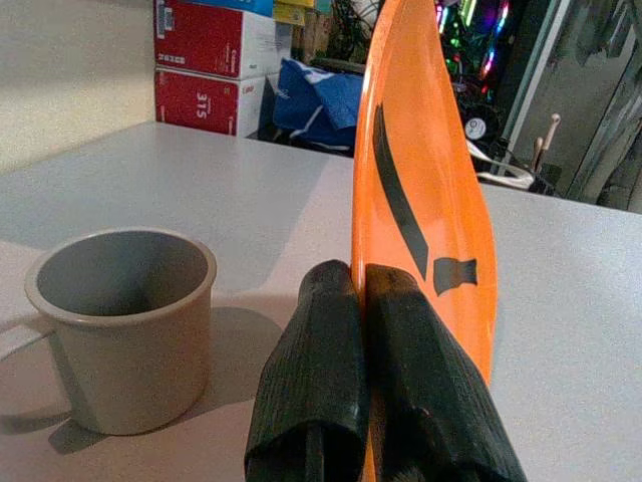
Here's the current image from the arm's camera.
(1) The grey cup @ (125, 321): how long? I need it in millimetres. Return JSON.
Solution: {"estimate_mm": 108}
